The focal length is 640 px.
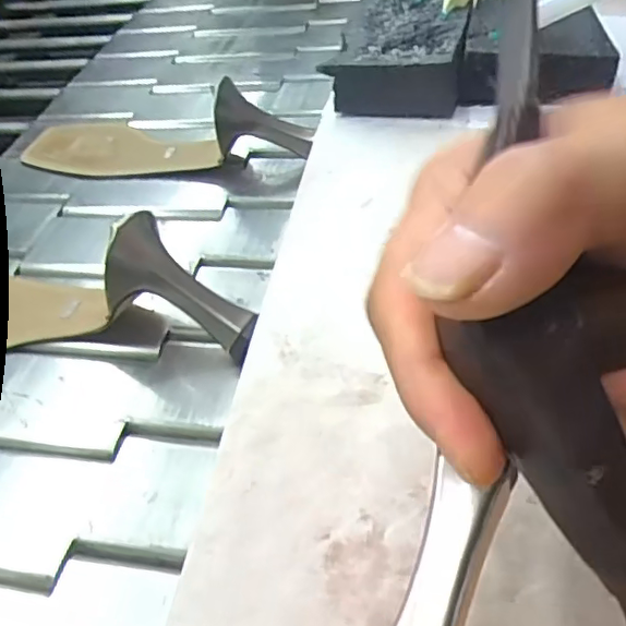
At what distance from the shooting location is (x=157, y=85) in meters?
0.62

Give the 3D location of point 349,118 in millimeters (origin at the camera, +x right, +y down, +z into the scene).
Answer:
(23, -124, 407)

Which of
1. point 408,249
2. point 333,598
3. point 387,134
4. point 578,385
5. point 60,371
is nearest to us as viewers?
point 578,385

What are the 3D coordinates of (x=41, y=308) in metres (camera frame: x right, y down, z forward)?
(-0.165, -0.003, 0.388)

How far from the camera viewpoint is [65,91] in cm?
64.0

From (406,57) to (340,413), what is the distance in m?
0.25

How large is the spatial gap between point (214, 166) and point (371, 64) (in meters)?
0.14

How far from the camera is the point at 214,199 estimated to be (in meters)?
0.46

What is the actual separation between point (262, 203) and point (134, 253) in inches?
5.51

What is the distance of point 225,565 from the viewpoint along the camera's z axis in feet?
0.69

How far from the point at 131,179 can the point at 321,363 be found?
295 mm

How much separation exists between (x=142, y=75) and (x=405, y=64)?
0.36 metres

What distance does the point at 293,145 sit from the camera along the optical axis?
467mm

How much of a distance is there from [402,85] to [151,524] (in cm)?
28.2

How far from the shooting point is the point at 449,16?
41.8cm

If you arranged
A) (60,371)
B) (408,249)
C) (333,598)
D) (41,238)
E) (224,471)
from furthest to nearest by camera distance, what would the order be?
(41,238), (60,371), (224,471), (333,598), (408,249)

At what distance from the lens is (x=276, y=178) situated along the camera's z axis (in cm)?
48.3

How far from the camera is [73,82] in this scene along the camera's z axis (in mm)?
654

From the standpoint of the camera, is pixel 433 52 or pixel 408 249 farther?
pixel 433 52

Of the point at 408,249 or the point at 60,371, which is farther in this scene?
the point at 60,371

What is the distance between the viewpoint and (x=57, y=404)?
0.34 metres

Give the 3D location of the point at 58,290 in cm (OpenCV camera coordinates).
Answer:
(-15.7, -1.4, 39.4)

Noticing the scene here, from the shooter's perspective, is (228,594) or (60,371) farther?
(60,371)
